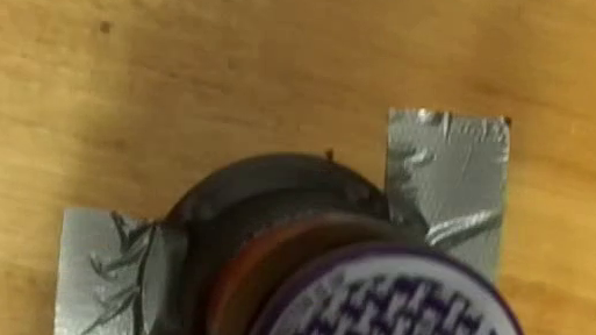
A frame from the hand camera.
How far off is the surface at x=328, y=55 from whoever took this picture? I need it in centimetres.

31.8

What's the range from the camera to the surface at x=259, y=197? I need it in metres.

0.303

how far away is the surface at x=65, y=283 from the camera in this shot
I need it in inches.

11.9

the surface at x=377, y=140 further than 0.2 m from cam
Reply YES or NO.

YES

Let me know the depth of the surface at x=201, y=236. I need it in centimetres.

30.5

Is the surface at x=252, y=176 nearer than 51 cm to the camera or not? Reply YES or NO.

YES

